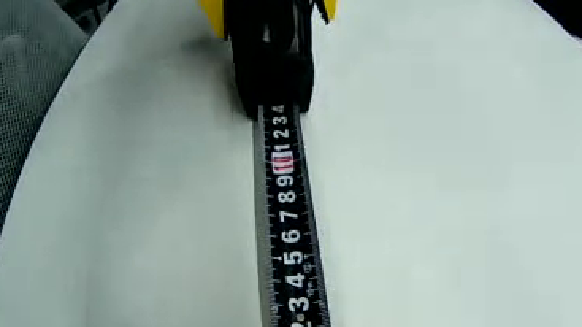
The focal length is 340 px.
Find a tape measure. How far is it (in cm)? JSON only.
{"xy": [295, 286], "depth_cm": 13.3}
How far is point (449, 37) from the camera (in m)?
0.248
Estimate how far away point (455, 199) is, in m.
0.163
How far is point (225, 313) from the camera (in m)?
0.137
